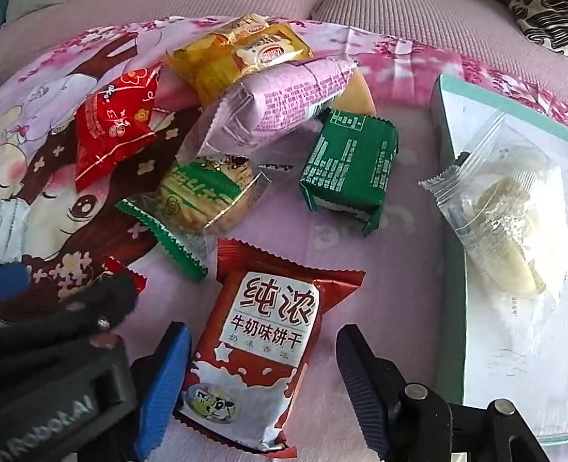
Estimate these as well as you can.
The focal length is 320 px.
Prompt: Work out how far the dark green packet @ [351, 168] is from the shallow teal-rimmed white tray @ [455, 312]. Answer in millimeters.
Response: 81 mm

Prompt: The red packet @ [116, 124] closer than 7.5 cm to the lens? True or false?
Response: False

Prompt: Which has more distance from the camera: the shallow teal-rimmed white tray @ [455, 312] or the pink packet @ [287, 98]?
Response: The pink packet

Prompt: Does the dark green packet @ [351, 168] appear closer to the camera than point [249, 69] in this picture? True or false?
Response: True

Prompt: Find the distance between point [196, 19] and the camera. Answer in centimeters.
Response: 31.5 cm

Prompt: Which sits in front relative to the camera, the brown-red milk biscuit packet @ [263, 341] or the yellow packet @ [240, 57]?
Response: The brown-red milk biscuit packet

